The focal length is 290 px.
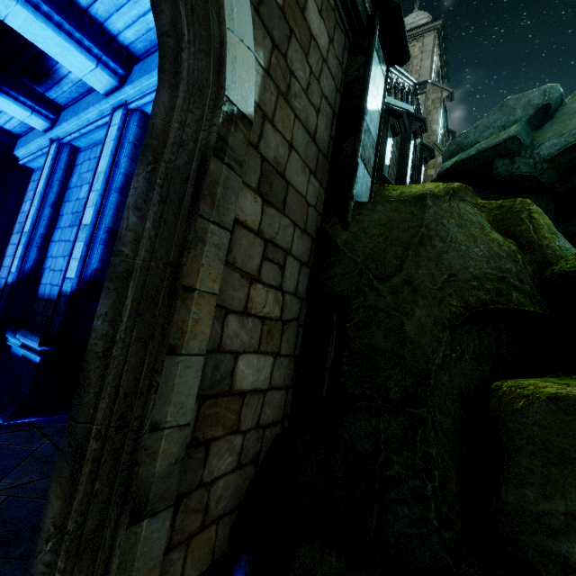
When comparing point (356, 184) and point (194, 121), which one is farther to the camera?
point (356, 184)

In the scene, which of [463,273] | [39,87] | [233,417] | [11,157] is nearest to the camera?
[233,417]

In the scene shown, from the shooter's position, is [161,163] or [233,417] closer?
[161,163]

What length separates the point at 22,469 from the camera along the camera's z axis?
3088 mm

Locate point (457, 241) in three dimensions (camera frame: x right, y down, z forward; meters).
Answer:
(1.72, -0.47, 2.92)

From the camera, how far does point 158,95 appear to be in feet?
6.16

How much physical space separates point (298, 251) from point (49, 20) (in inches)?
211

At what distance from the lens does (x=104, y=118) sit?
588 centimetres

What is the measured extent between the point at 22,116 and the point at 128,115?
3544 millimetres

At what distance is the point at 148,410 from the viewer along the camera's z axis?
1599 mm

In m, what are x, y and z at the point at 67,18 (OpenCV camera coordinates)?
(-3.41, -4.16, 4.45)

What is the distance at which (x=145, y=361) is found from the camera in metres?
1.64

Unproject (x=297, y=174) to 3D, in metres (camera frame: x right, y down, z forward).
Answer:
(0.10, -1.16, 2.95)

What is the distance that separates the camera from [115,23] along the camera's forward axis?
466 cm

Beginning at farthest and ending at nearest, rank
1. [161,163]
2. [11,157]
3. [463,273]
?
[11,157] → [463,273] → [161,163]

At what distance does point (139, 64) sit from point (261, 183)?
4.74 metres

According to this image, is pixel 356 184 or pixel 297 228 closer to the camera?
pixel 297 228

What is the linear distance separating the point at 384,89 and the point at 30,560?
567 cm

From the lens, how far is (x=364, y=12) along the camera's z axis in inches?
144

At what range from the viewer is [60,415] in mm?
4512

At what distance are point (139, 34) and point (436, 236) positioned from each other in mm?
5716

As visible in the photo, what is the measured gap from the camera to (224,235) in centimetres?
204

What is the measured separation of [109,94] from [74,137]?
1968 millimetres
